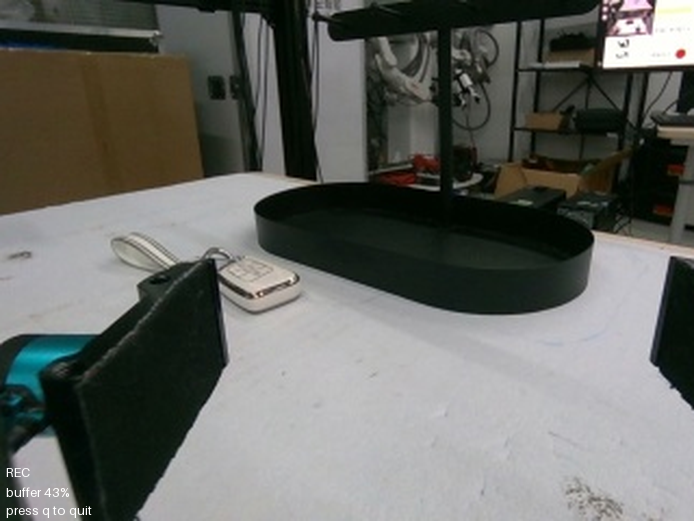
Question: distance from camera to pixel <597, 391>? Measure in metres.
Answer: approx. 0.204 m

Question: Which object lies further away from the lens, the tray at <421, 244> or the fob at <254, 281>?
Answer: the tray

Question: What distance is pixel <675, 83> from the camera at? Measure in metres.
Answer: approx. 2.591 m

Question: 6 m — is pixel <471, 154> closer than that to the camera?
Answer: yes

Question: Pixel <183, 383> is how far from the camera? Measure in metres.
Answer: approx. 0.080 m

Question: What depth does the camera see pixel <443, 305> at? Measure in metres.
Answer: approx. 0.287 m

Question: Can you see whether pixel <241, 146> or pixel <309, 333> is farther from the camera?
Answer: pixel <241, 146>

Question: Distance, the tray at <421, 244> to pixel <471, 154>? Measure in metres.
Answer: approx. 3.169 m

